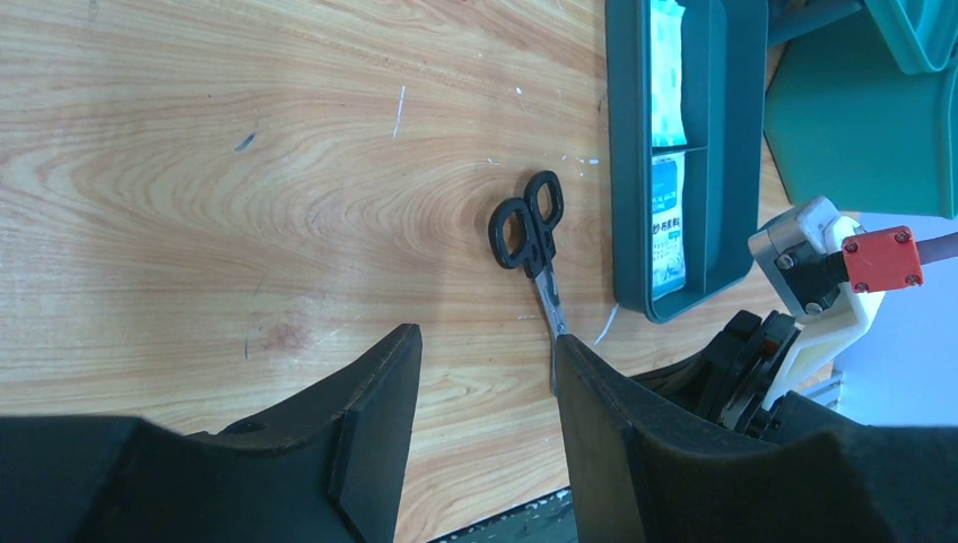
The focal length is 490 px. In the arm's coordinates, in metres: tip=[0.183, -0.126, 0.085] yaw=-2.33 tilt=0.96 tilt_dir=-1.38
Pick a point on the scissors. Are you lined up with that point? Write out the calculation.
Scissors: pixel (533, 253)
Going straight down, the gripper lands at: (367, 296)
Error right in the image ≈ 0.095 m
Error up in the image ≈ 0.014 m
Image right, in the arm's axes = (cos(yaw), sin(yaw)) = (cos(-2.33), sin(-2.33)) = (-0.688, -0.725)
Image up, in the arm's axes = (-sin(yaw), cos(yaw)) = (0.725, -0.688)
Move = error right × image right + error up × image up = 0.095 × (-0.688, -0.725) + 0.014 × (0.725, -0.688) = (-0.055, -0.079) m
New position = tip + move = (0.183, -0.126) + (-0.055, -0.079) = (0.128, -0.205) m
Distance to move = √((-0.055)² + (-0.079)²) = 0.096 m
Lined up (within 0.02 m)? 0.096 ≥ 0.02, so no
